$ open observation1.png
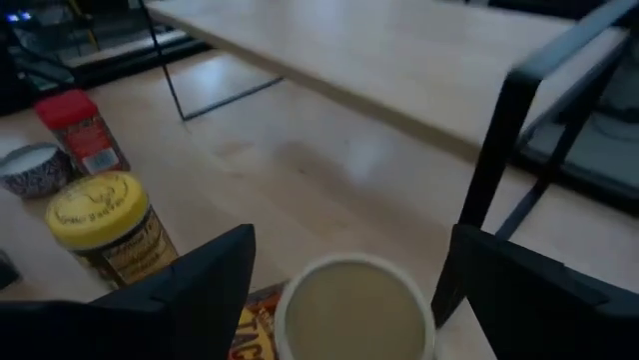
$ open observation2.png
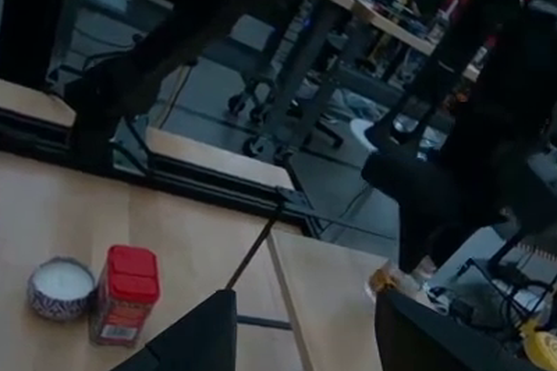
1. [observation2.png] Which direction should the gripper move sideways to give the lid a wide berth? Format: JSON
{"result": "right"}
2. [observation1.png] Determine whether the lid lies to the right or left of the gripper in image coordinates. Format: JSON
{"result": "left"}
